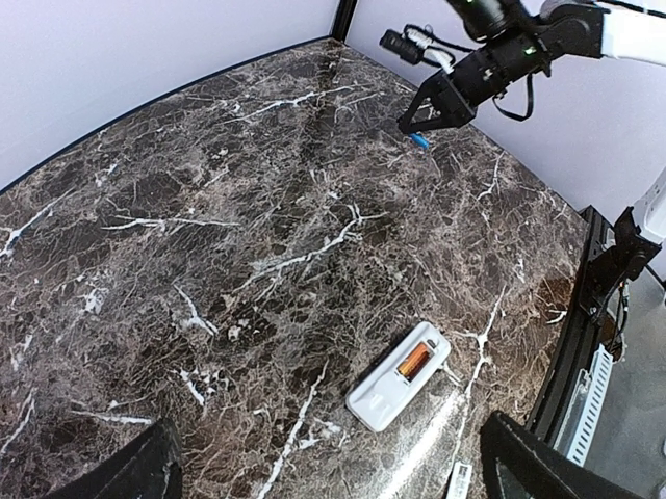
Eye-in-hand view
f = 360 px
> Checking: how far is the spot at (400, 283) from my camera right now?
41.9cm or so.
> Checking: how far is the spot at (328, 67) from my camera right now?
65.5cm or so.
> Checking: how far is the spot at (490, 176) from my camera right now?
58.0cm or so.
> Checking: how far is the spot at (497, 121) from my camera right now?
68.6cm or so.
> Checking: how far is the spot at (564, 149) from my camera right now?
61.7cm or so.
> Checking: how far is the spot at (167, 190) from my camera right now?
41.7cm or so.
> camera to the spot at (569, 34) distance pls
Its depth is about 25.6cm.
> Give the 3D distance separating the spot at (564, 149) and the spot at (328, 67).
Around 52.5cm, point to point.
